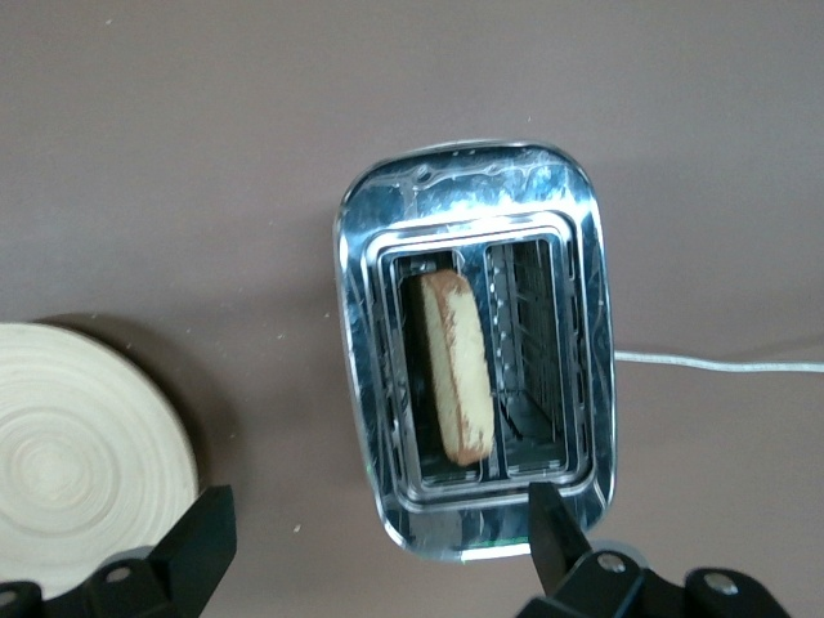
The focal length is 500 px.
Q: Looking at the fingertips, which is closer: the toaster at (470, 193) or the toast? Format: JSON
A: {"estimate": "toast"}
